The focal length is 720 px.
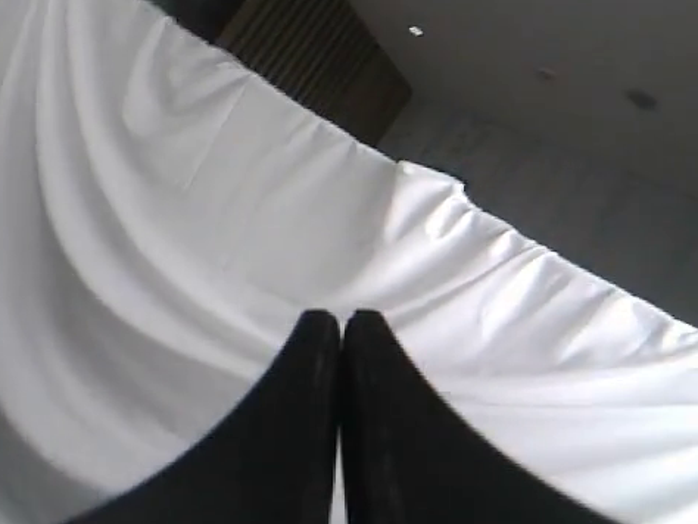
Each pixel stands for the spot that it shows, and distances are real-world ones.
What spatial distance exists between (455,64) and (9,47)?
266.2 cm

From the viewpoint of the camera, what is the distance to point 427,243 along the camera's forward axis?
1429 mm

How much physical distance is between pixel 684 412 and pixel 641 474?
11.6cm

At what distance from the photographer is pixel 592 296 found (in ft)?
4.24

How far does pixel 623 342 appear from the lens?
1.24 metres

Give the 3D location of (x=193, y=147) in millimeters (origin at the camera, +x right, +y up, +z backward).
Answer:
(-388, 284, -1783)

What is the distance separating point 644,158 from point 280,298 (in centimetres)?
294.3

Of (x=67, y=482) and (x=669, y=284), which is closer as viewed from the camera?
(x=67, y=482)

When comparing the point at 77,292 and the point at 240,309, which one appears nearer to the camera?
the point at 240,309

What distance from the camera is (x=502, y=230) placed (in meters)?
1.39

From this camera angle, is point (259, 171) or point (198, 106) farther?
point (198, 106)

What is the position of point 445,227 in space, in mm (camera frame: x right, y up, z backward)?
(190, 69, -1436)

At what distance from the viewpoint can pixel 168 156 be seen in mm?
1808

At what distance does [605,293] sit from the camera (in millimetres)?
1285

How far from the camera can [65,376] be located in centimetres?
171.1

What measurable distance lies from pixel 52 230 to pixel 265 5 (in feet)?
8.66

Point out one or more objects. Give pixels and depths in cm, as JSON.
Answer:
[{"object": "white cloth backdrop", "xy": [158, 256], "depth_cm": 167.4}]

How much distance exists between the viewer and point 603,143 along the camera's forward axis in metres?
4.00
